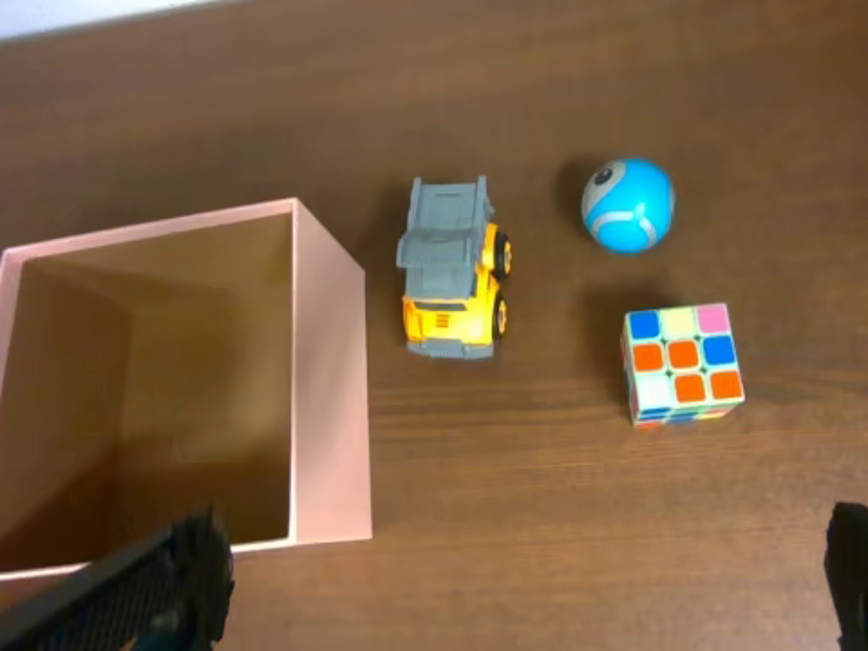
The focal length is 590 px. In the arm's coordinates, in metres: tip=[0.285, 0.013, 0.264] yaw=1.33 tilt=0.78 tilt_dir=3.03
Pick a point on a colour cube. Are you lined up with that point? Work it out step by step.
Colour cube: at (680, 358)
Where the gripper would land, going straight down: (569, 534)
Gap right in the picture ~ 0.065 m
Gap up in the picture ~ 0.091 m
Picture right, in the arm's axes = (cos(yaw), sin(yaw)) = (cos(1.33), sin(1.33)) = (0.238, 0.971)
Picture up, in the arm's axes = (-sin(yaw), cos(yaw)) = (-0.971, 0.238)
Move = gap right * picture right + gap up * picture up = 0.065 * (0.238, 0.971) + 0.091 * (-0.971, 0.238) = (-0.073, 0.085) m
New position = tip + move = (0.285, 0.013) + (-0.073, 0.085) = (0.212, 0.098) m
Distance to move = sqrt((-0.073)**2 + 0.085**2) = 0.112 m
Lined up (within 0.02 m)? 0.112 >= 0.02, so no
